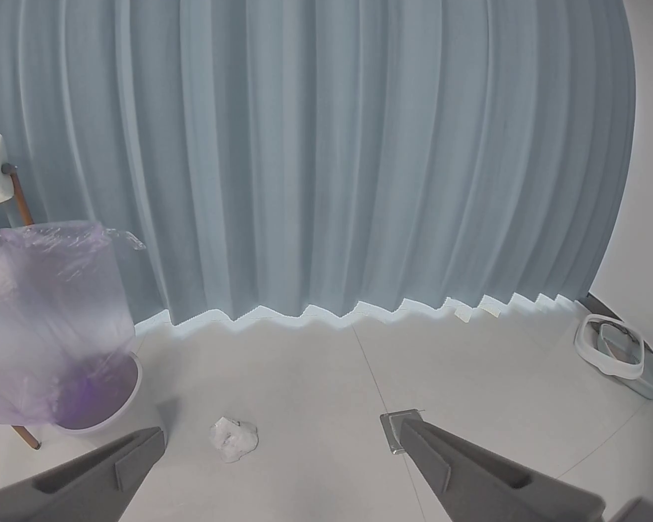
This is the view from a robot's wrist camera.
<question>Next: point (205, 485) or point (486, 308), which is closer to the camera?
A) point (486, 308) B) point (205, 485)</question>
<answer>B)</answer>
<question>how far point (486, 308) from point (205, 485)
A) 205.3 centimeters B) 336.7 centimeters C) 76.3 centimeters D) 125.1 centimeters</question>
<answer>D)</answer>
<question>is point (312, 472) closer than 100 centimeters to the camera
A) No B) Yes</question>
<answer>B)</answer>
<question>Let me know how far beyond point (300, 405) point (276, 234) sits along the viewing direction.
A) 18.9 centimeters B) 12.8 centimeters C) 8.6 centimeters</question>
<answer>A)</answer>
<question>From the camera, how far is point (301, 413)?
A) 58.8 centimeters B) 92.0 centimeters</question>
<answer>A)</answer>
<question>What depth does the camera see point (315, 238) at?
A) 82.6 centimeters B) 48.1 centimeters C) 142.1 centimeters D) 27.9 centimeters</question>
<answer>A)</answer>
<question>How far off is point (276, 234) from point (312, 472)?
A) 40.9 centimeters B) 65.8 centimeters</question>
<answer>B)</answer>
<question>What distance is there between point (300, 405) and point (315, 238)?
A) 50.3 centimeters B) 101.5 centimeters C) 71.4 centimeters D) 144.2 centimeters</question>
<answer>A)</answer>
